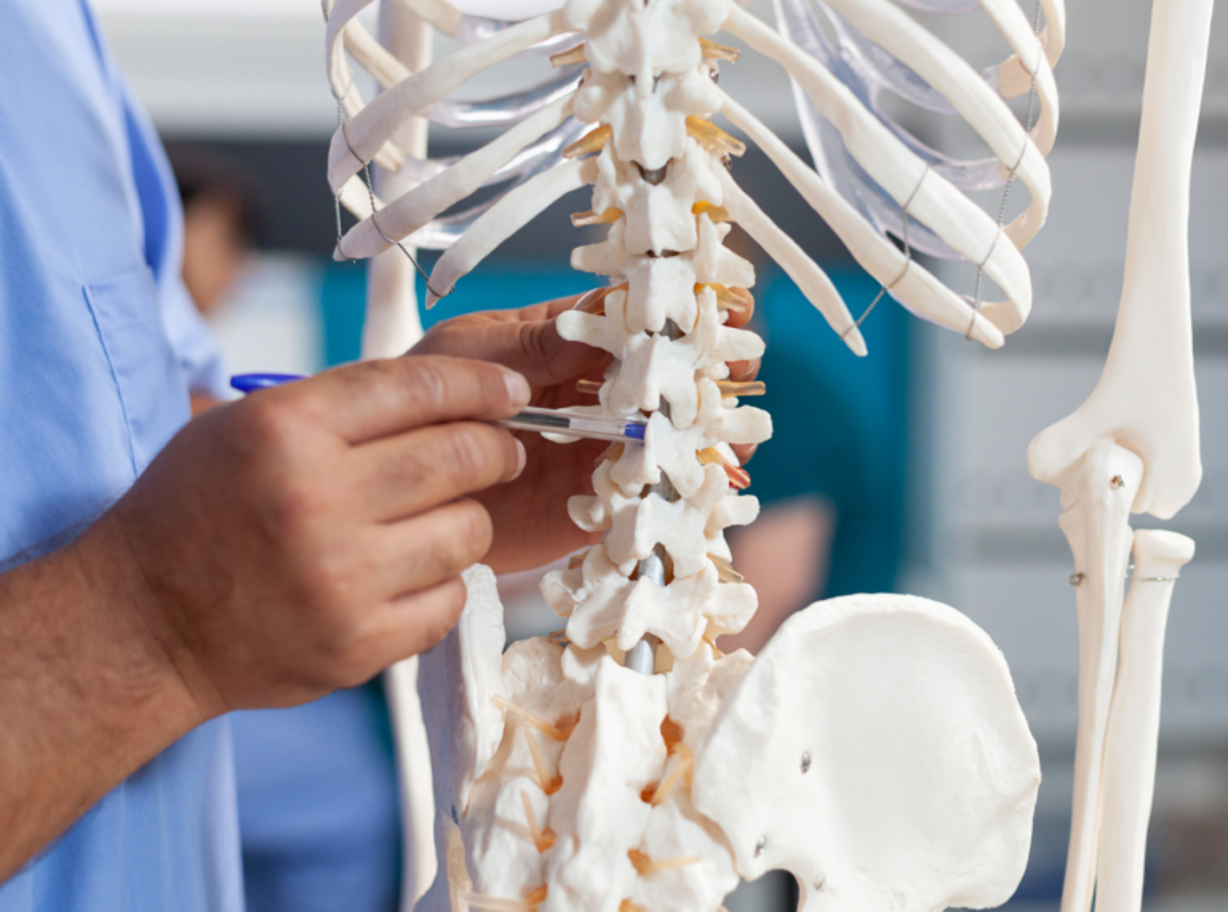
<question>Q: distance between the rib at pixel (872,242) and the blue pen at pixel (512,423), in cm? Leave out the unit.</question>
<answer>14</answer>
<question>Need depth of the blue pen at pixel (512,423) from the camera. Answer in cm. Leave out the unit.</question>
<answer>45</answer>
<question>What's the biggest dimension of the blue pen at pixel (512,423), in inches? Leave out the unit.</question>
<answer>6</answer>
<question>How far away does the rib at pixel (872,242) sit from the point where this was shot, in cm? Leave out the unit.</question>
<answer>44</answer>
